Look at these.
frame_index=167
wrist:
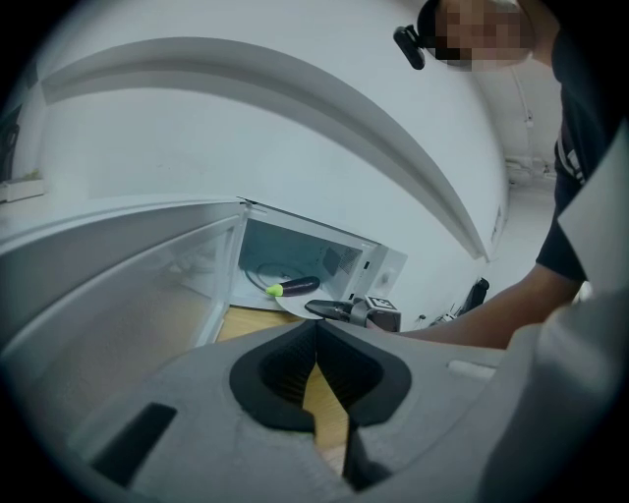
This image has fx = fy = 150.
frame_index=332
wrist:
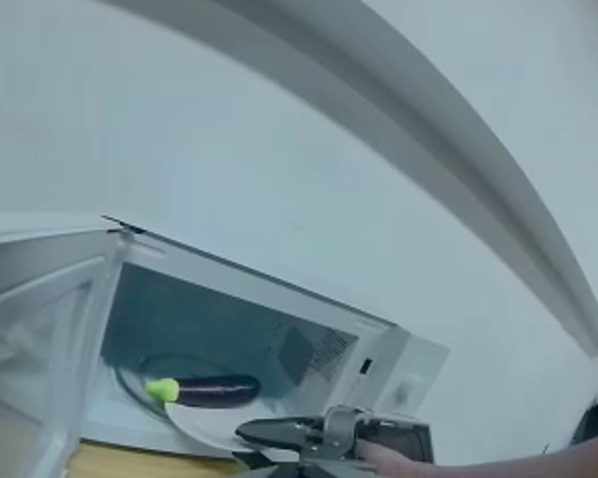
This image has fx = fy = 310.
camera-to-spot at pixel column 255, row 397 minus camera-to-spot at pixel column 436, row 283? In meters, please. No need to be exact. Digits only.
-0.42
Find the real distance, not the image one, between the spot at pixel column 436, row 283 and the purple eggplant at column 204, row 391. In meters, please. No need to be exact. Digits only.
0.72
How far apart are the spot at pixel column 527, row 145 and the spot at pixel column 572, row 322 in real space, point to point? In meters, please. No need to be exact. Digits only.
1.30
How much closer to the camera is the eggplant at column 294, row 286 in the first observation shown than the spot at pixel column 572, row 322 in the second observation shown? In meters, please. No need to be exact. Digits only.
0.96
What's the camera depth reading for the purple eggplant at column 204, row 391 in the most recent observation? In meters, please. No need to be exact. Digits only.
0.35
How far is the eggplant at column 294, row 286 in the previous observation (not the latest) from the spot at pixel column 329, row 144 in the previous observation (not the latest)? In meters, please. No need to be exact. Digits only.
0.57
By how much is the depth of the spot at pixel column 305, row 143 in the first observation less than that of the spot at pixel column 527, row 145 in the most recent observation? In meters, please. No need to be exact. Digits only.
0.20
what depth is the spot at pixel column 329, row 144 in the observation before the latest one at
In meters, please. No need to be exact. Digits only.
0.54
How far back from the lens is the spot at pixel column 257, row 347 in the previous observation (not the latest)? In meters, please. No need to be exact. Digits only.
0.07
